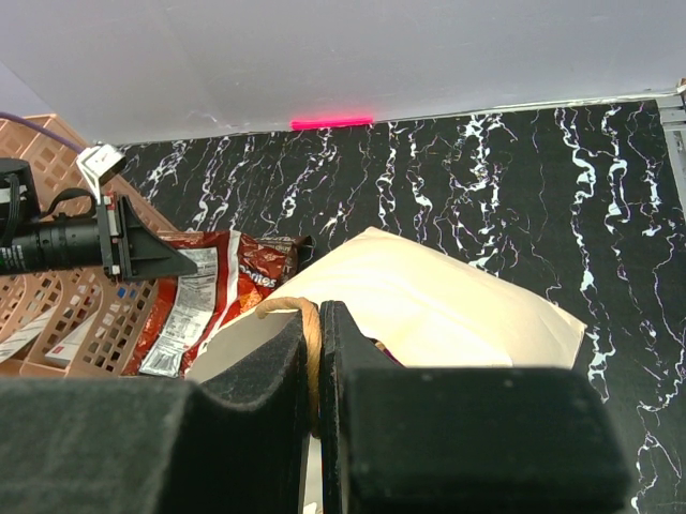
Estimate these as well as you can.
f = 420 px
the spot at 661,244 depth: 49 centimetres
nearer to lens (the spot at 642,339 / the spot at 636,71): the spot at 642,339
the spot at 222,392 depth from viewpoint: 8 centimetres
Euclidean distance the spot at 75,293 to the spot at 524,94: 74 centimetres
